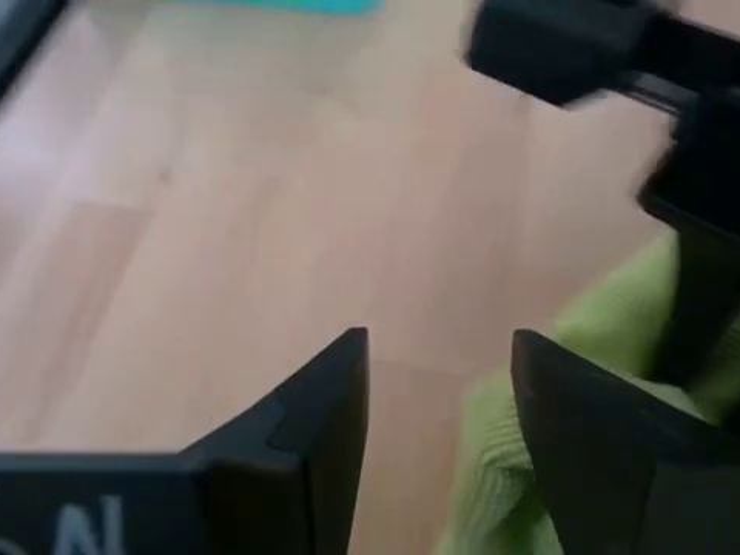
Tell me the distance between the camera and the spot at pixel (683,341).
12.6 centimetres
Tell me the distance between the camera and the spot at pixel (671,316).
12.5 centimetres
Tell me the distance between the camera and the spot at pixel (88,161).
21.9 centimetres
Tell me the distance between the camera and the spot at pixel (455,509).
14.1 centimetres
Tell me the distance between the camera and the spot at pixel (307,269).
18.9 centimetres
